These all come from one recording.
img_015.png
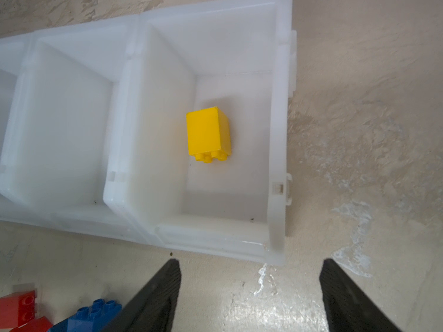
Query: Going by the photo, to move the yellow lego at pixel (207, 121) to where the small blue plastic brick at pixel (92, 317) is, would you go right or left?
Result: left
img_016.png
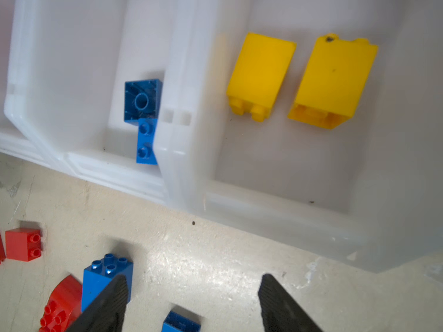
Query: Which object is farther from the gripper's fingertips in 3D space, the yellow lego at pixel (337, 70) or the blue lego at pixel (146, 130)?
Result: the yellow lego
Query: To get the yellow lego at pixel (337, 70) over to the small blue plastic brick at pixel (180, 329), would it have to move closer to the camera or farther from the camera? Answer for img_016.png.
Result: farther
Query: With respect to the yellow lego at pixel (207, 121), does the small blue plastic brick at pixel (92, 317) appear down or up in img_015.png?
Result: down
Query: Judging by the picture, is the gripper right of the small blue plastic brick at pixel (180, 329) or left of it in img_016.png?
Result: right
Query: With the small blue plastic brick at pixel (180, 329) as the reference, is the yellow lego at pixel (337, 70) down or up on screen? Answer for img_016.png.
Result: up
